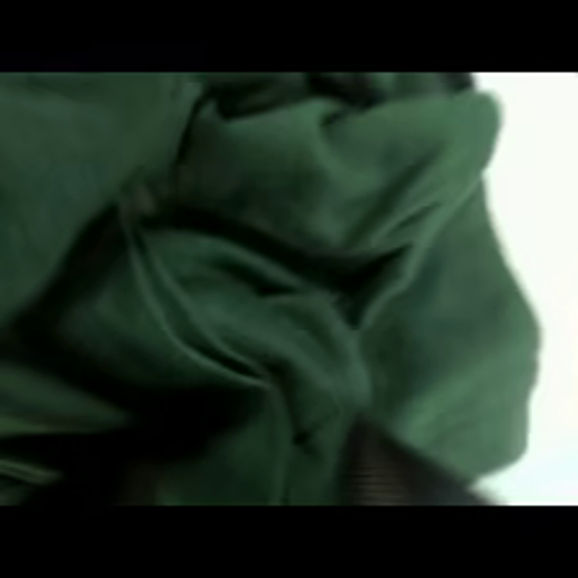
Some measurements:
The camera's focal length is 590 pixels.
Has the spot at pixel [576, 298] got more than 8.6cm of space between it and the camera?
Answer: yes
